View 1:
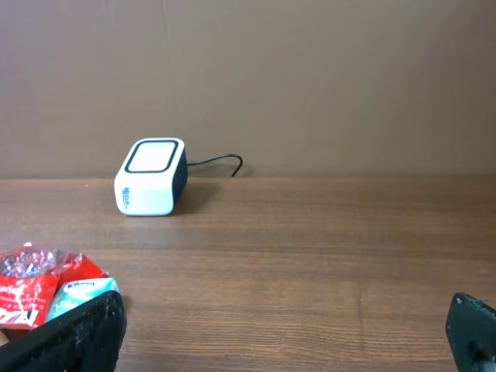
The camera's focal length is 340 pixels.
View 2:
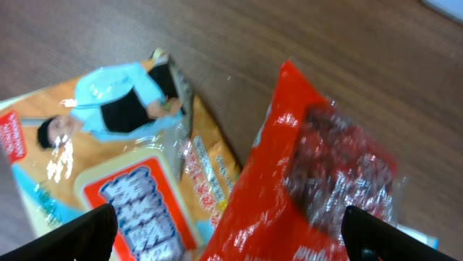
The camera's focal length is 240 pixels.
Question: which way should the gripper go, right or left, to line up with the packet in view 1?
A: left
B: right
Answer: A

